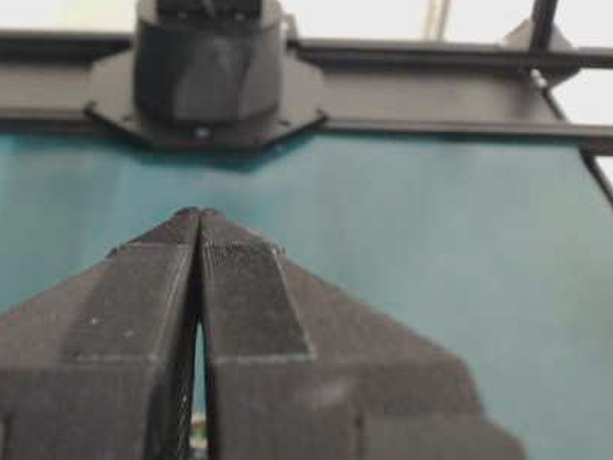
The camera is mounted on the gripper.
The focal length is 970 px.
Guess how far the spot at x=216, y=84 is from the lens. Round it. about 73 cm
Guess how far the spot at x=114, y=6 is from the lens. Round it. about 122 cm
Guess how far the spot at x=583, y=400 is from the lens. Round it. about 55 cm
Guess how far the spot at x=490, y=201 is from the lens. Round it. about 72 cm
